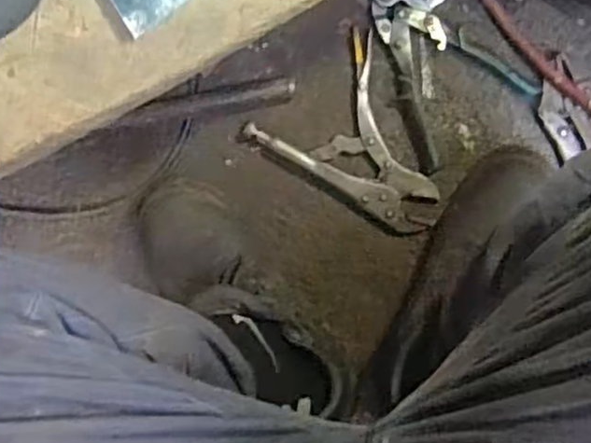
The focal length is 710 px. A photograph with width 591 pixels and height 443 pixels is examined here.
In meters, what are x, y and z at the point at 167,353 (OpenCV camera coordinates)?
(-0.089, 0.091, 0.526)

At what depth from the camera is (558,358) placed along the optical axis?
0.375 metres

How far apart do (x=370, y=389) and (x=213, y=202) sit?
25.7 centimetres

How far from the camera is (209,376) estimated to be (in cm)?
56.5

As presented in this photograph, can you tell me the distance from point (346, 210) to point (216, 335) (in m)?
0.246

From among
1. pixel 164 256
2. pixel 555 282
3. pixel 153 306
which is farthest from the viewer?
pixel 164 256

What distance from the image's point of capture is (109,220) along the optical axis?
0.801 m

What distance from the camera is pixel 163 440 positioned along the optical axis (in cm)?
41.7

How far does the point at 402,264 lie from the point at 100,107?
1.307 feet

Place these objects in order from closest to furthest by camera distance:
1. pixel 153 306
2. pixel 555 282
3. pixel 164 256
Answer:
pixel 555 282 < pixel 153 306 < pixel 164 256

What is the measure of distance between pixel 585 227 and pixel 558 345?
0.068 meters

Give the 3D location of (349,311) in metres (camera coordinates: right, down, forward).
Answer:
(0.061, 0.094, 0.771)

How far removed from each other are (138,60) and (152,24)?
0.025 metres

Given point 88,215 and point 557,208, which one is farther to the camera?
point 88,215

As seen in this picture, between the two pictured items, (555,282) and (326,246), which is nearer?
(555,282)

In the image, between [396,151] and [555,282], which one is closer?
[555,282]

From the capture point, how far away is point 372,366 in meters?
0.768

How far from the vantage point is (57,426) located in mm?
401

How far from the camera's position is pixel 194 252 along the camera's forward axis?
2.391ft

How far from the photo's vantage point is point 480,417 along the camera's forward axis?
39.3cm

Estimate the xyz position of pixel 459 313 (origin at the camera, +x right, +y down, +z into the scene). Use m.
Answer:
(0.131, 0.071, 0.558)

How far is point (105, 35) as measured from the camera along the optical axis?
0.475 metres

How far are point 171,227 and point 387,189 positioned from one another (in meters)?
0.226
